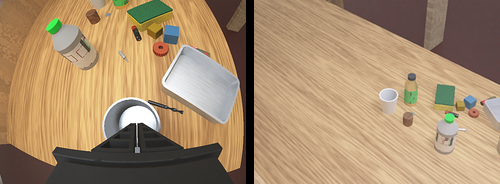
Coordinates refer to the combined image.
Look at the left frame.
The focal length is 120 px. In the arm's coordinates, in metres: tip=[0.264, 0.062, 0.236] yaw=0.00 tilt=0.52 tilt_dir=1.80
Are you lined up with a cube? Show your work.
Cube: pixel (171, 34)
Going straight down, the gripper lands at: (146, 121)
Gap right in the image ≈ 0.071 m
Gap up in the image ≈ 0.190 m
Image right, in the arm's axes = (cos(yaw), sin(yaw)) = (cos(0.00), sin(0.00)) = (1.000, 0.000)
Image up, in the arm's axes = (-sin(yaw), cos(yaw)) = (0.000, 1.000)
Move = gap right × image right + gap up × image up = 0.071 × (1.000, 0.000) + 0.190 × (0.000, 1.000) = (0.071, 0.190) m
Target = tip + move = (0.264, 0.062) + (0.071, 0.190) = (0.335, 0.252) m
Length of the move = √(0.071² + 0.190²) = 0.203 m
Lined up (within 0.02 m)? 0.203 ≥ 0.02, so no
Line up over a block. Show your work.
Block: pixel (155, 30)
Going straight down, the gripper lands at: (146, 121)
Gap right in the image ≈ 0.035 m
Gap up in the image ≈ 0.209 m
Image right, in the arm's axes = (cos(yaw), sin(yaw)) = (cos(0.00), sin(0.00)) = (1.000, 0.000)
Image up, in the arm's axes = (-sin(yaw), cos(yaw)) = (0.000, 1.000)
Move = gap right × image right + gap up × image up = 0.035 × (1.000, 0.000) + 0.209 × (0.000, 1.000) = (0.035, 0.209) m
Target = tip + move = (0.264, 0.062) + (0.035, 0.209) = (0.299, 0.271) m
Length of the move = √(0.035² + 0.209²) = 0.212 m
Lined up already (within 0.02 m)? 0.212 ≥ 0.02, so no
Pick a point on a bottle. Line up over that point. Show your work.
Bottle: pixel (73, 44)
Going straight down, the gripper lands at: (146, 121)
Gap right in the image ≈ -0.126 m
Gap up in the image ≈ 0.144 m
Image right, in the arm's axes = (cos(yaw), sin(yaw)) = (cos(0.00), sin(0.00)) = (1.000, 0.000)
Image up, in the arm's axes = (-sin(yaw), cos(yaw)) = (0.000, 1.000)
Move = gap right × image right + gap up × image up = -0.126 × (1.000, 0.000) + 0.144 × (0.000, 1.000) = (-0.126, 0.144) m
Target = tip + move = (0.264, 0.062) + (-0.126, 0.144) = (0.138, 0.206) m
Length of the move = √((-0.126)² + 0.144²) = 0.191 m
Lined up already (within 0.02 m)? 0.191 ≥ 0.02, so no
